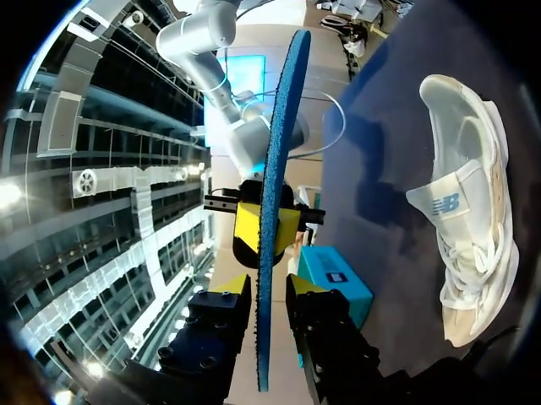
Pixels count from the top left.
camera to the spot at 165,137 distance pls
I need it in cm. 461.1 cm
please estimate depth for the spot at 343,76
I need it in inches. 69.8 in
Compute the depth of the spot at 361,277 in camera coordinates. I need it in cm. 42.2 cm
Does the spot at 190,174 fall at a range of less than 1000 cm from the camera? Yes
